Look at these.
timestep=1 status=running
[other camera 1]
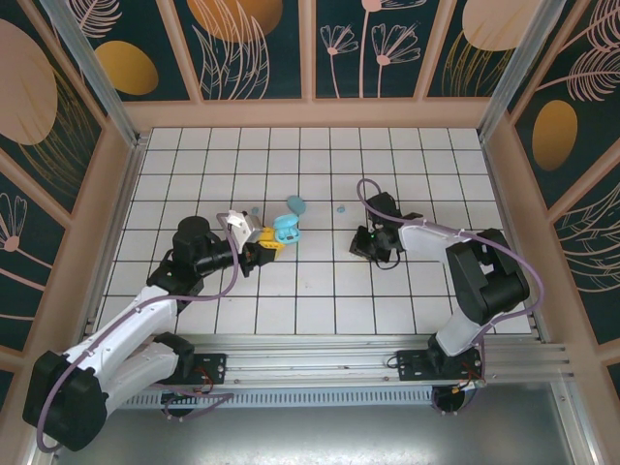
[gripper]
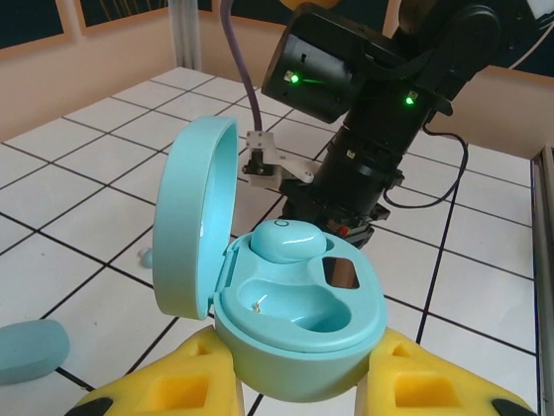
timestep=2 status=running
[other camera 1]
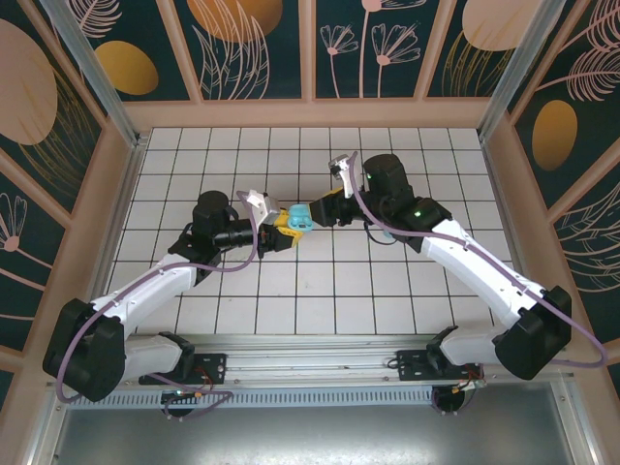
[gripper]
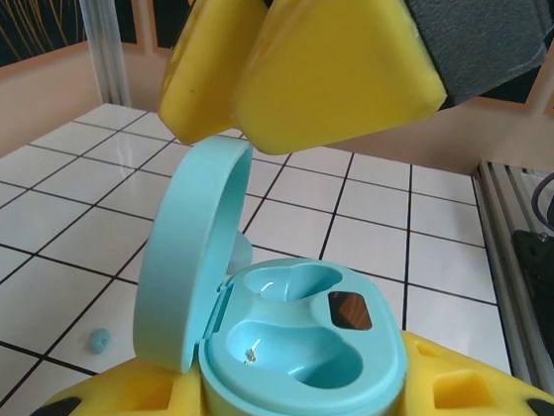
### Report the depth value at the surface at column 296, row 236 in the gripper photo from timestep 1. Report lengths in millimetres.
104 mm

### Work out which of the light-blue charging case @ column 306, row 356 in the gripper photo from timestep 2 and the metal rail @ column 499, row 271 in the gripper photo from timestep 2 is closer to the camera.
the light-blue charging case

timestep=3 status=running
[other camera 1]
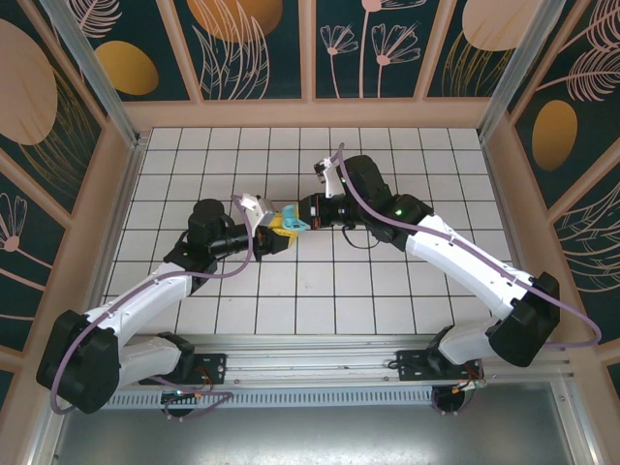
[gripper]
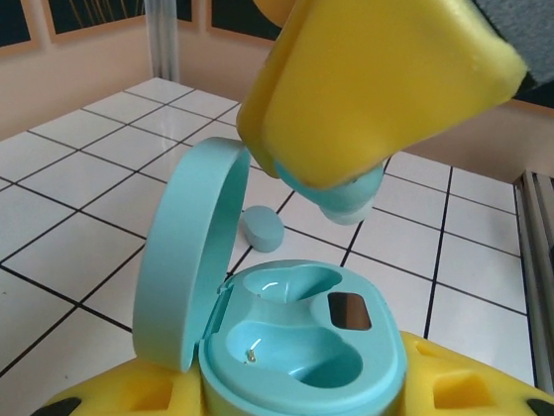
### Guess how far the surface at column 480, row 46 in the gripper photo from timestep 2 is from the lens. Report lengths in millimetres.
75 mm

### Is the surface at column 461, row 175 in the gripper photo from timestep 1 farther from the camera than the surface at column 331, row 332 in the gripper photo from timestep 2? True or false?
true

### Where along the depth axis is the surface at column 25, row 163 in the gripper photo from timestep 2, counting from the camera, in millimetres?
585 mm

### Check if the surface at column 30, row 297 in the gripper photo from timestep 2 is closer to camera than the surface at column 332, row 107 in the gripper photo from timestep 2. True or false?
false

